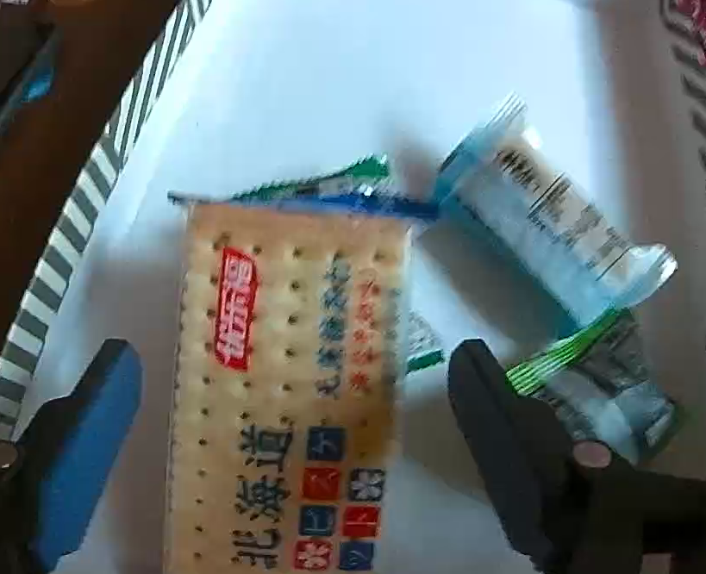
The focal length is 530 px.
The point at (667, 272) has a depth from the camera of 15.5 cm.
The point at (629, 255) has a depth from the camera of 15.3 cm.
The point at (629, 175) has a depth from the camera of 20.0 cm.
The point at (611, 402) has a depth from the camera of 13.2 cm.
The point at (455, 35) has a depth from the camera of 22.1 cm.
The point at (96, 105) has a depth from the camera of 19.6 cm.
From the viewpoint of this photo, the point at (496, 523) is 15.0 cm away.
